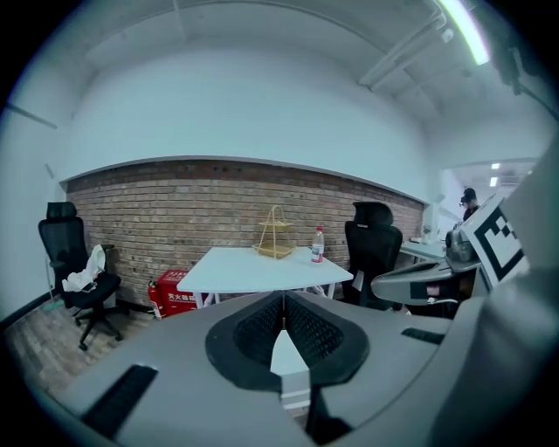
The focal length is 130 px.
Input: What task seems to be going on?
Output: Approaching a white table with items
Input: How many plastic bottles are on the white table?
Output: There is one bottle on the white table.
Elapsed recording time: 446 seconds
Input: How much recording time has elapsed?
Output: 446 seconds
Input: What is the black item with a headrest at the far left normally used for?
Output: Sitting on
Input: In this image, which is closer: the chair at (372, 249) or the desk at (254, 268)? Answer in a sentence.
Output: The desk is in front.
